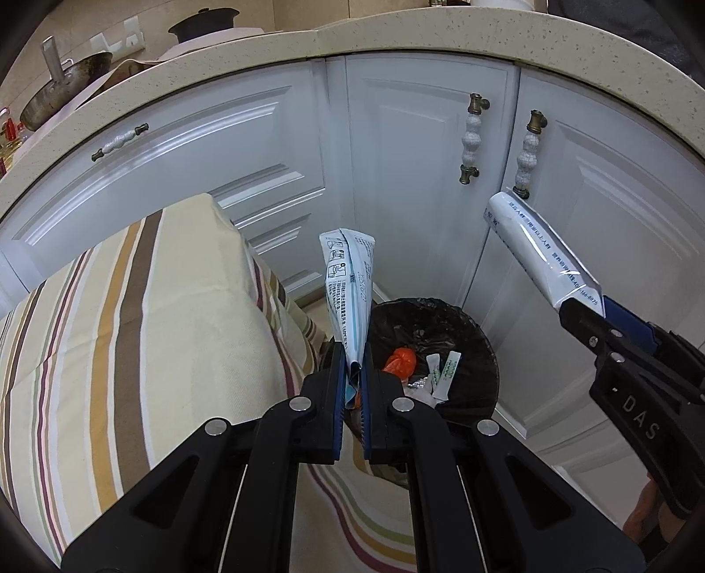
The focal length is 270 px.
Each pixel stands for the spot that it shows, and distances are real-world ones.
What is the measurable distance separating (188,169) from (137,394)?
0.435 meters

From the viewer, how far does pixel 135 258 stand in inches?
8.95

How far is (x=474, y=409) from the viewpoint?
341 mm

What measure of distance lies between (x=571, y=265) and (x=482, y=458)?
0.457ft

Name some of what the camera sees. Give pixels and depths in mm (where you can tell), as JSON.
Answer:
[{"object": "black-lined trash bin", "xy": [471, 334], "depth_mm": 416}, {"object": "flat white printed packet", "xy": [350, 287], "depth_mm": 137}, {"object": "speckled counter", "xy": [396, 35]}, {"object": "wok", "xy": [66, 92]}, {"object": "orange wrapper", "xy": [400, 361], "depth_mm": 417}, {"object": "striped cream cloth", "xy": [131, 331], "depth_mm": 158}]

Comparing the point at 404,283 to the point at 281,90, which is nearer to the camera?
the point at 281,90

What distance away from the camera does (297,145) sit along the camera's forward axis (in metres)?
0.515

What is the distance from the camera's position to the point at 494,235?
1.102 ft

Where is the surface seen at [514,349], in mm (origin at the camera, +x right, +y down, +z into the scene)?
(268, 107, 389)

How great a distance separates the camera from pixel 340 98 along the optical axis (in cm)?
45.4

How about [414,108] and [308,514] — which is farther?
[414,108]

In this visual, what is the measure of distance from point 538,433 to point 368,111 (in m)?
0.700

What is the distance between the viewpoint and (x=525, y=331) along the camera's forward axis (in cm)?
35.3

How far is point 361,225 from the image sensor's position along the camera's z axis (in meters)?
0.648

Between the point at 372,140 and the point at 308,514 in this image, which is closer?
the point at 308,514

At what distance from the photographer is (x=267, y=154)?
489mm

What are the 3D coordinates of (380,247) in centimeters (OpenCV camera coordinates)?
(6.2, -8.7, 62.1)

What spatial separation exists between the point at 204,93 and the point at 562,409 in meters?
0.817
